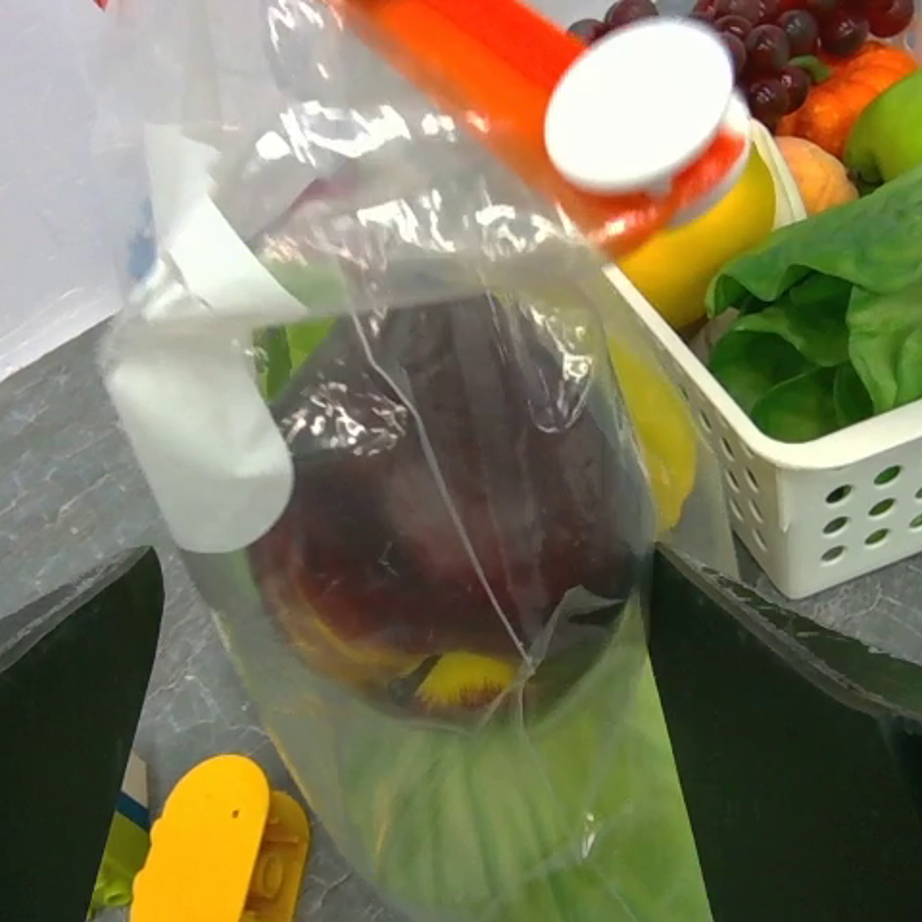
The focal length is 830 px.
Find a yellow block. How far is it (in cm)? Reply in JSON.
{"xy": [200, 846], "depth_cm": 25.1}
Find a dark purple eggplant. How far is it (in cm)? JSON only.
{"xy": [450, 500], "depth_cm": 10.6}
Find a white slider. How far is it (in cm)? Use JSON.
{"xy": [638, 106], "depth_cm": 7.1}
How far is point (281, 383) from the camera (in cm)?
10.0
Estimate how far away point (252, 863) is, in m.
0.243
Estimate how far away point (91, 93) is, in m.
0.542
